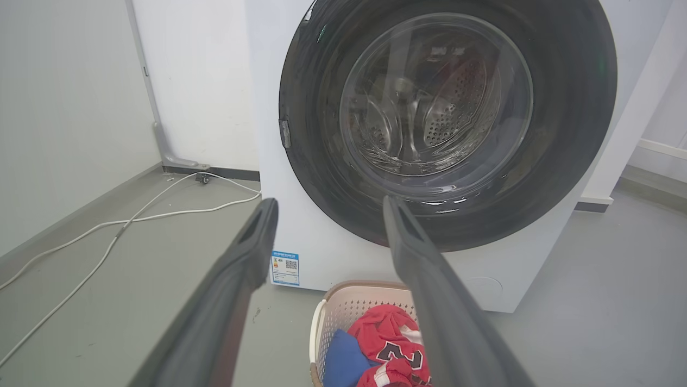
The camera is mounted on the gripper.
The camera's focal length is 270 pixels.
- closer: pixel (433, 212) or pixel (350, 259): Pixel (433, 212).
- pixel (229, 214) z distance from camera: 99.9 cm.
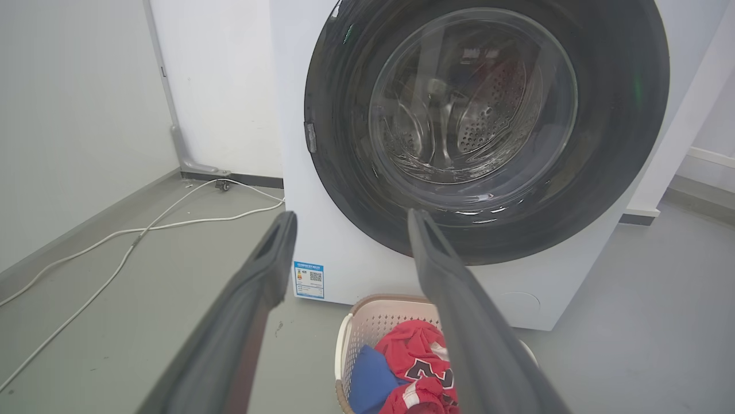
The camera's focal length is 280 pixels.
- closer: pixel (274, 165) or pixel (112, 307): Pixel (112, 307).
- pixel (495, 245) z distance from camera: 47.5 cm.
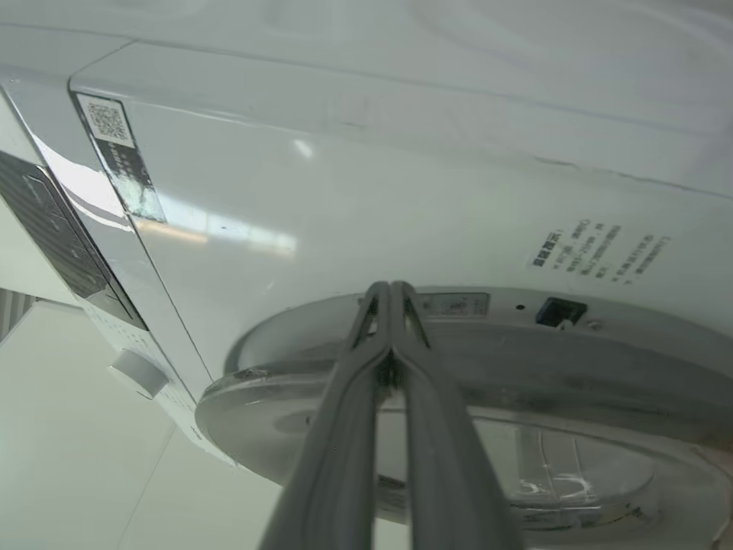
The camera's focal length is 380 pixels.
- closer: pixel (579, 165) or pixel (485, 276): Pixel (579, 165).
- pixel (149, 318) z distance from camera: 28.6 cm.
